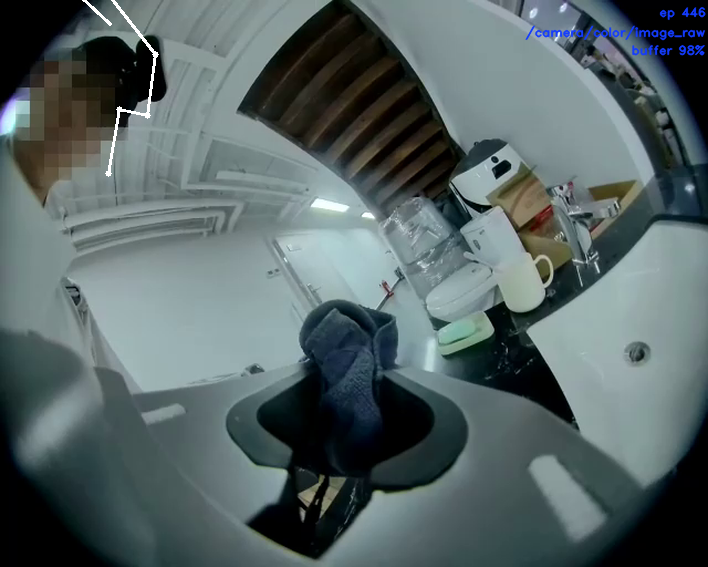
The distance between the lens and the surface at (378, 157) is one hundred sixty-seven centimetres.
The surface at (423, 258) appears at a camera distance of one hundred twenty-seven centimetres.
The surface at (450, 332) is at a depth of thirty-three centimetres.
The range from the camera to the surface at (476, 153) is eighty-three centimetres.
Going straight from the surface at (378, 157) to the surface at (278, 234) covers one hundred seventy-nine centimetres.
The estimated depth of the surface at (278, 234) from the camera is two hundred forty-four centimetres.
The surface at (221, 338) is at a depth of one hundred twenty-eight centimetres.
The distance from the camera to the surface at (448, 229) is one hundred fifteen centimetres.
